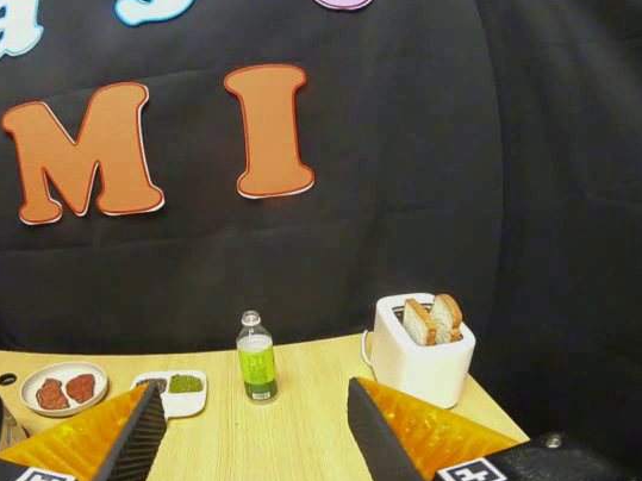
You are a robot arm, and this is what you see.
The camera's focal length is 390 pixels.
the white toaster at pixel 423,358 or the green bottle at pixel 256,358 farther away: green bottle
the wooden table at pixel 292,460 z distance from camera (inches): 19.2
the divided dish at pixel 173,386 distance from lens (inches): 26.5
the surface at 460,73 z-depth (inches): 31.3
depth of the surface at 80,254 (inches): 29.3
